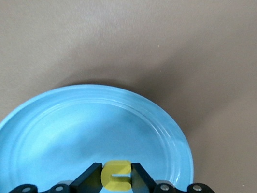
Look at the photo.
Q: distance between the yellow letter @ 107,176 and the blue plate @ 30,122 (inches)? 3.5 inches
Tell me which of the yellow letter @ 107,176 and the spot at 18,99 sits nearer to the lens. the yellow letter @ 107,176
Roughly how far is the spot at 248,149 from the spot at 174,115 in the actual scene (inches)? 4.0 inches
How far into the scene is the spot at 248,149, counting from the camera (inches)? 8.4 inches
